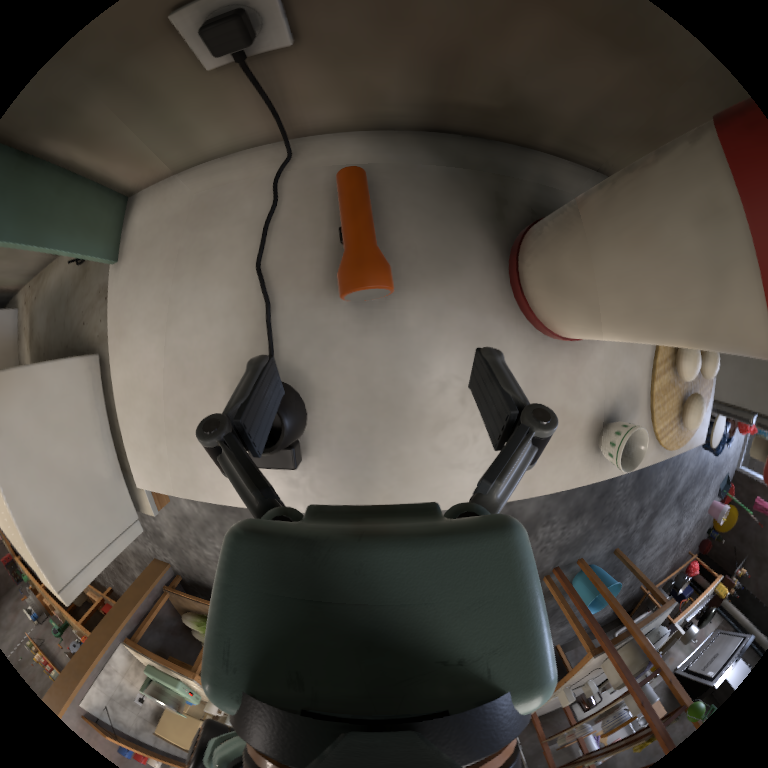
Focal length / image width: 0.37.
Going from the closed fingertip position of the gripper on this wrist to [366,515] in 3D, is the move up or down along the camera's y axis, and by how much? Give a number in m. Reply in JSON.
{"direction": "down", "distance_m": 0.037}

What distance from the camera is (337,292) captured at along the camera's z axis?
0.957 feet

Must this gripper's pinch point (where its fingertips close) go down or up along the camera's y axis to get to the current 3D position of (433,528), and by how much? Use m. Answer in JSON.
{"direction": "down", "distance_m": 0.037}

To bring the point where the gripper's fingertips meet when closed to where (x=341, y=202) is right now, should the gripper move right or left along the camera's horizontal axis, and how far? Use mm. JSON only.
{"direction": "left", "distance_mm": 39}

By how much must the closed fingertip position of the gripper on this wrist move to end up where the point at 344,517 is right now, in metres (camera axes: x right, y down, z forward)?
(-0.005, 0.038, -0.078)

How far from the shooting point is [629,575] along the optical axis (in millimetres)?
1472

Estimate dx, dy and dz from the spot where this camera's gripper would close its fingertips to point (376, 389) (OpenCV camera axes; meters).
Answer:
(-0.004, 0.013, 0.174)

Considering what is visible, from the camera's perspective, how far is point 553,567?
1354mm

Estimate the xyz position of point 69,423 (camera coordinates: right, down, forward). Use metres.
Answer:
(-0.489, 0.061, 0.234)

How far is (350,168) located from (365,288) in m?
0.145

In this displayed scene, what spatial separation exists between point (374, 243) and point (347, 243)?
1.04 inches

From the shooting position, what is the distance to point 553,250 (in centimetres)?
19.9

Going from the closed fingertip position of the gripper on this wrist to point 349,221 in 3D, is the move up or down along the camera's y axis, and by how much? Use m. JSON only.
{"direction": "up", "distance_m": 0.152}

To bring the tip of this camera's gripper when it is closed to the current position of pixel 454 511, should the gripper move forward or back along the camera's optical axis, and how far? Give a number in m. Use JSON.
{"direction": "back", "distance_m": 0.069}

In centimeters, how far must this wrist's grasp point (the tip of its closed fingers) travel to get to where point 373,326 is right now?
17.2

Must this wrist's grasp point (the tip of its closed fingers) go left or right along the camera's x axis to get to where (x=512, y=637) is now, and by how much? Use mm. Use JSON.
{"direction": "right", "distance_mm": 27}

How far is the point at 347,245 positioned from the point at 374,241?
0.027 metres

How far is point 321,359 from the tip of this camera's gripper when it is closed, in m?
0.181

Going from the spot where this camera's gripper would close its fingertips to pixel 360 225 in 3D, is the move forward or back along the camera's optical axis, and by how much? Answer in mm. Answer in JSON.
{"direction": "forward", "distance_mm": 106}

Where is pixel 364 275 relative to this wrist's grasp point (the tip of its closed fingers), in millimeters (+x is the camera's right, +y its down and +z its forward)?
(-13, -89, 101)
